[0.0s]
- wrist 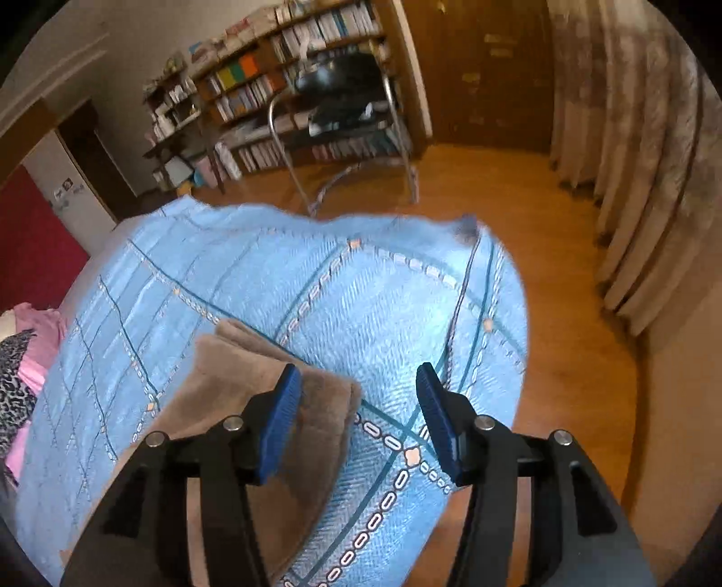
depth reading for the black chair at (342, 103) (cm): 95.8
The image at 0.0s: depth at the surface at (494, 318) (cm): 19.7
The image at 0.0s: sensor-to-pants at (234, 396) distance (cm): 15.5
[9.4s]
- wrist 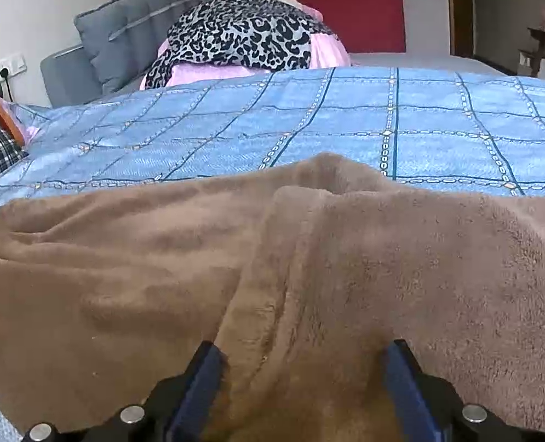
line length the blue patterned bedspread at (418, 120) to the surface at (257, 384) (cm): 46.3
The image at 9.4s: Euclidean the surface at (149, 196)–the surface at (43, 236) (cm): 11.6
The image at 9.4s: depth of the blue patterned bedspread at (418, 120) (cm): 45.6
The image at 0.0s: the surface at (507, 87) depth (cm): 108.2
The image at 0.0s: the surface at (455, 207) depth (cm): 120.7
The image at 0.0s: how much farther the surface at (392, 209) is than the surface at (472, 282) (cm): 111.5
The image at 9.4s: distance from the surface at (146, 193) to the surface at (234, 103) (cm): 40.5
